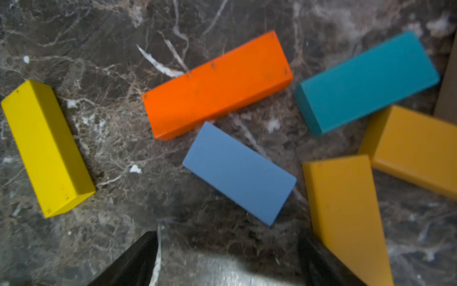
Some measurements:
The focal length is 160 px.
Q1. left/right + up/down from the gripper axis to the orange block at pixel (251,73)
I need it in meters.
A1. 0.014 right, 0.082 up

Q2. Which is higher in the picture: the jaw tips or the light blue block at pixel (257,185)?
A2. the light blue block at pixel (257,185)

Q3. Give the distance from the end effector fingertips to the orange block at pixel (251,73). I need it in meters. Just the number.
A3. 0.092

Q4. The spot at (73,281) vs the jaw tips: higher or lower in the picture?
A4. lower

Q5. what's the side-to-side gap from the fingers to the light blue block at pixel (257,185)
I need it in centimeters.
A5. 1.7 right

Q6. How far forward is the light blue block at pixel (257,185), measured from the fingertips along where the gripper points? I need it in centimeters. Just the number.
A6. 0.9

